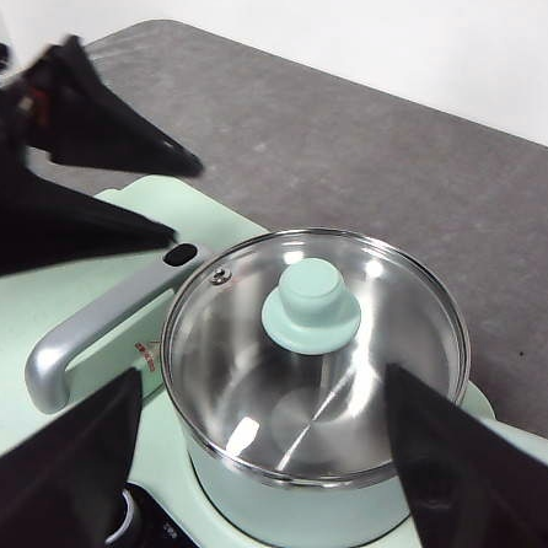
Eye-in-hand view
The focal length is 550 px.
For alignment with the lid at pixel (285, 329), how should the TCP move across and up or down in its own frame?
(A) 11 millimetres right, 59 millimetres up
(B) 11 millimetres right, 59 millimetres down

(B)

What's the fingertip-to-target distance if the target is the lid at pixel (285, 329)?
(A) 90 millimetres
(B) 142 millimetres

(B)

